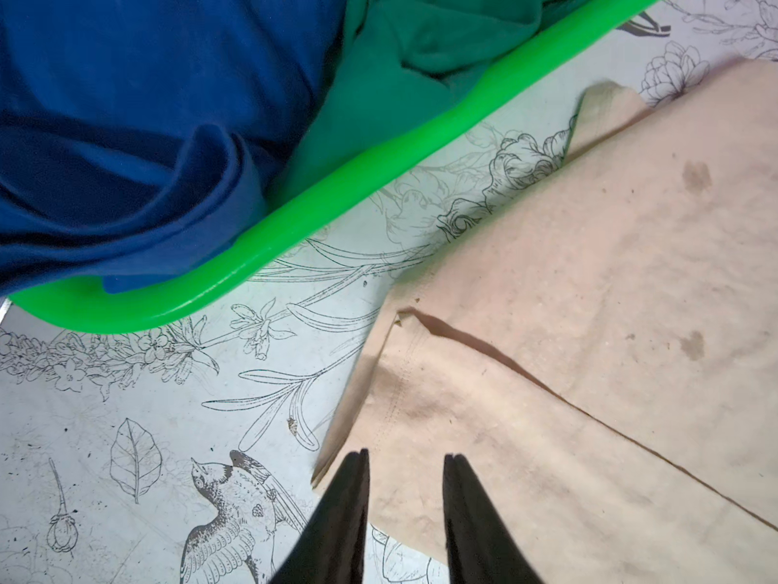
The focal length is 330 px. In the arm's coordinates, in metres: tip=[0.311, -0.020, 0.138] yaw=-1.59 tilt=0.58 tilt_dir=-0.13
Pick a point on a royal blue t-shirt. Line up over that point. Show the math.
Royal blue t-shirt: at (107, 127)
Spot straight below the gripper: (395, 389)
Offset right in the picture ~ -0.107 m
Offset up in the picture ~ 0.106 m
Picture right, in the arm's axes = (cos(yaw), sin(yaw)) = (cos(-1.59), sin(-1.59)) = (-0.019, -1.000)
Picture up, in the arm's axes = (-sin(yaw), cos(yaw)) = (1.000, -0.019)
Move = offset right * picture right + offset up * picture up = -0.107 * (-0.019, -1.000) + 0.106 * (1.000, -0.019) = (0.108, 0.105) m
New position = tip + move = (0.311, -0.020) + (0.108, 0.105) = (0.419, 0.085) m
Distance to move = sqrt(0.108**2 + 0.105**2) = 0.151 m
Lined up already (within 0.02 m)? 0.151 >= 0.02, so no
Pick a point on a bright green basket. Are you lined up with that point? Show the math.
Bright green basket: at (258, 242)
Spot straight below the gripper: (395, 389)
Offset right in the picture ~ -0.057 m
Offset up in the picture ~ 0.070 m
Picture right, in the arm's axes = (cos(yaw), sin(yaw)) = (cos(-1.59), sin(-1.59)) = (-0.019, -1.000)
Picture up, in the arm's axes = (-sin(yaw), cos(yaw)) = (1.000, -0.019)
Move = offset right * picture right + offset up * picture up = -0.057 * (-0.019, -1.000) + 0.070 * (1.000, -0.019) = (0.071, 0.056) m
New position = tip + move = (0.311, -0.020) + (0.071, 0.056) = (0.382, 0.036) m
Distance to move = sqrt(0.071**2 + 0.056**2) = 0.090 m
Lined up (within 0.02 m)? 0.090 >= 0.02, so no
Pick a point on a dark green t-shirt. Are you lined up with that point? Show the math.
Dark green t-shirt: at (411, 50)
Spot straight below the gripper: (395, 389)
Offset right in the picture ~ 0.002 m
Offset up in the picture ~ 0.135 m
Picture right, in the arm's axes = (cos(yaw), sin(yaw)) = (cos(-1.59), sin(-1.59)) = (-0.019, -1.000)
Picture up, in the arm's axes = (-sin(yaw), cos(yaw)) = (1.000, -0.019)
Move = offset right * picture right + offset up * picture up = 0.002 * (-0.019, -1.000) + 0.135 * (1.000, -0.019) = (0.135, -0.005) m
New position = tip + move = (0.311, -0.020) + (0.135, -0.005) = (0.446, -0.025) m
Distance to move = sqrt(0.135**2 + (-0.005)**2) = 0.135 m
Lined up (within 0.02 m)? 0.135 >= 0.02, so no
